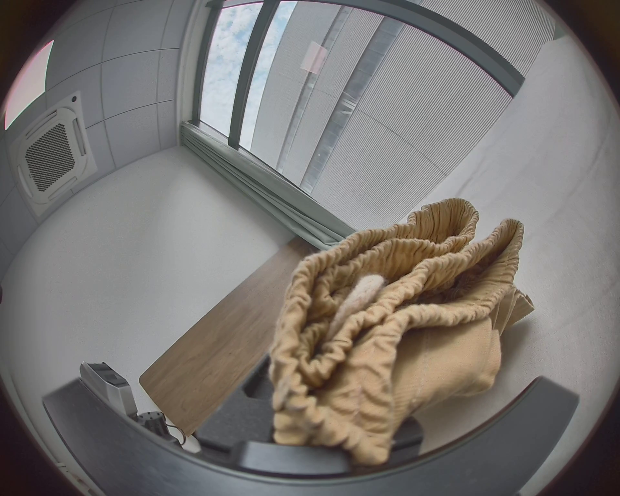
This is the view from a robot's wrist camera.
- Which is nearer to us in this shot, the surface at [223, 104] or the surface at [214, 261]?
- The surface at [214, 261].
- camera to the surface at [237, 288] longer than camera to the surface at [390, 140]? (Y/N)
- Y.
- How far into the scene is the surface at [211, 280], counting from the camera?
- Roughly 970 millimetres.
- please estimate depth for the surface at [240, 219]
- Roughly 1317 millimetres.
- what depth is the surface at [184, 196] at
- Roughly 1249 millimetres.
